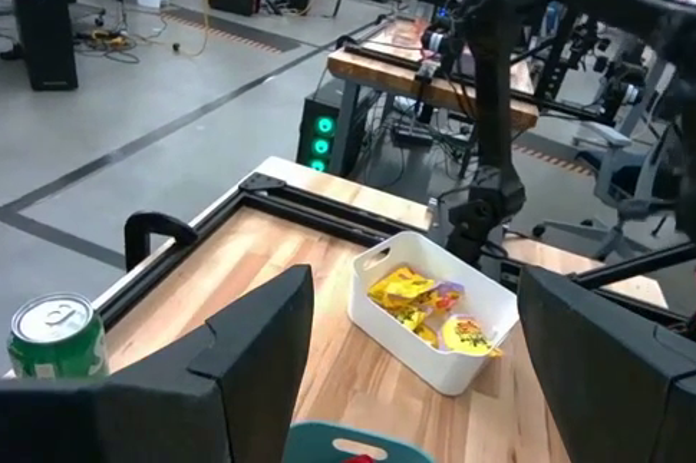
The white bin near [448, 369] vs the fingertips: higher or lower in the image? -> lower
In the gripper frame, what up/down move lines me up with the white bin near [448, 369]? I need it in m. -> down 0.284 m
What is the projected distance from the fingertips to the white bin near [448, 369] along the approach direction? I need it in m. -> 0.323 m
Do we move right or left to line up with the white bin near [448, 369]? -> right
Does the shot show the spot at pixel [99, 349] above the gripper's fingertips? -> no
